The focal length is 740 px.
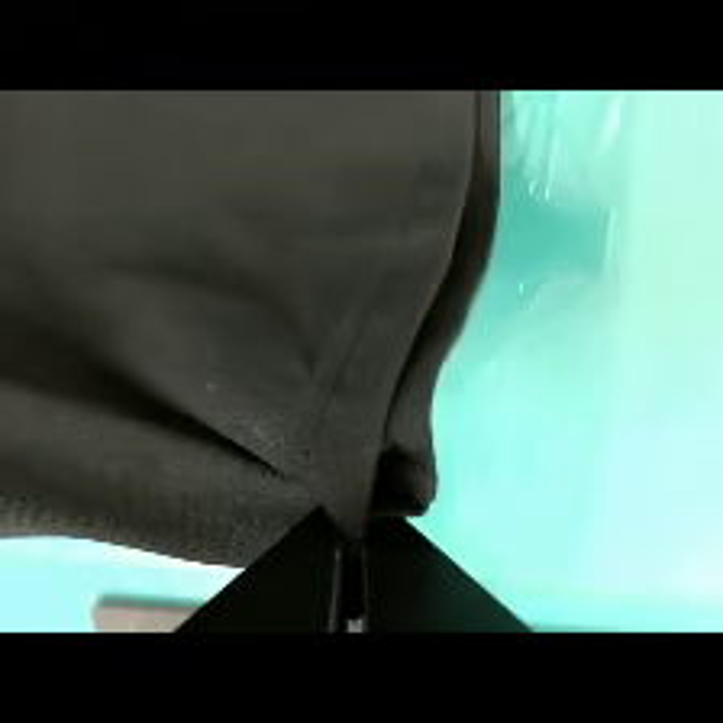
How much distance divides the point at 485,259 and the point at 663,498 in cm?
11.5

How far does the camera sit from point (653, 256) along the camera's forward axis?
243 mm

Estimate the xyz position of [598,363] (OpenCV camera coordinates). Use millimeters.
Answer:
(101, -14, 262)

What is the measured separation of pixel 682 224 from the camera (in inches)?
9.36

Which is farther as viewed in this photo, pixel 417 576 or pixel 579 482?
pixel 579 482

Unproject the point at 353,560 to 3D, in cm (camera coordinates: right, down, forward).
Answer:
(0.7, 3.0, 14.0)

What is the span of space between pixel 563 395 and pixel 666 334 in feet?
0.130

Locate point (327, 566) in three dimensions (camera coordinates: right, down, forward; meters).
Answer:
(0.002, 0.028, 0.125)

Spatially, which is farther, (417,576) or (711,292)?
(711,292)

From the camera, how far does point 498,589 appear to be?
308 millimetres

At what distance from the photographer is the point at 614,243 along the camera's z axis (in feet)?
0.799

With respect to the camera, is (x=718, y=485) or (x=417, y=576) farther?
(x=718, y=485)

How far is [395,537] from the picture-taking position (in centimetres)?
14.0

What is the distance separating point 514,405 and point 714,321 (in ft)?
0.232

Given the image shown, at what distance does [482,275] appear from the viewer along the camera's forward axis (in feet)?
0.837

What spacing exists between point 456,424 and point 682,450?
8.1cm

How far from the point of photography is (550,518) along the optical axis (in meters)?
0.291

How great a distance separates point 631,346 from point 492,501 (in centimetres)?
7.9

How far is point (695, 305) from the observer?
24.8 cm

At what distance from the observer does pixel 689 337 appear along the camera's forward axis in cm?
25.2

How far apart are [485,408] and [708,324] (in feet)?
0.258
